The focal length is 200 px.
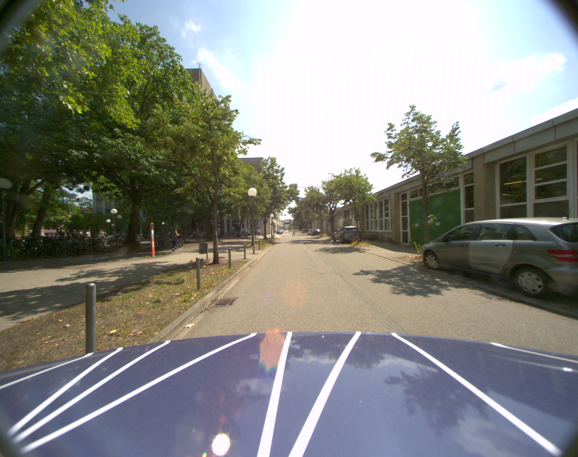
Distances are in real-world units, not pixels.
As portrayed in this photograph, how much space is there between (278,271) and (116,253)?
12.7 metres

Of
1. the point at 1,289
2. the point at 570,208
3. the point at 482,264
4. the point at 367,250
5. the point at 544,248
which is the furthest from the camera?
the point at 367,250

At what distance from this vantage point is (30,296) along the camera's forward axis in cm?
491

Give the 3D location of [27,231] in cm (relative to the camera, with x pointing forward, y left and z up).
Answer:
(2572, 3322, -15)

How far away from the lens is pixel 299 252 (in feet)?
47.3

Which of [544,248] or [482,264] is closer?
[544,248]

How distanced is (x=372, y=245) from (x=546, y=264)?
46.0 feet

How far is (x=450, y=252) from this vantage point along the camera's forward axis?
19.6 ft

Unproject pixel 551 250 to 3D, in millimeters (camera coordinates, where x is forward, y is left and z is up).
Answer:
(3819, -4916, -377)

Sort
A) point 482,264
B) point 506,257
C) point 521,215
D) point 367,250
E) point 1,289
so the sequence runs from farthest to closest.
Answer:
1. point 367,250
2. point 521,215
3. point 1,289
4. point 482,264
5. point 506,257

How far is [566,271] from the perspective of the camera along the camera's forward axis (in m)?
3.62

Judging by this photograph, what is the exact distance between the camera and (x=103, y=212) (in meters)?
54.8

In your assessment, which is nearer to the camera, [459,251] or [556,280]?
[556,280]

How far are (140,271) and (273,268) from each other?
501 centimetres

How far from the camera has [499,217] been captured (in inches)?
348

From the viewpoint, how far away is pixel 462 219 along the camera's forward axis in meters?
10.6

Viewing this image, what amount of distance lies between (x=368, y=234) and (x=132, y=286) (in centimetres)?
2188

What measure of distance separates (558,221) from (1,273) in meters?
19.9

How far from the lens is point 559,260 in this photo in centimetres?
364

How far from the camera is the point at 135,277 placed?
6691 mm

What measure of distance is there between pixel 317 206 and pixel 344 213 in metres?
5.95

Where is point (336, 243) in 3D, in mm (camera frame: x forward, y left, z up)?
(21627, -4943, -1320)

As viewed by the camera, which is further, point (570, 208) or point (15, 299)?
point (570, 208)
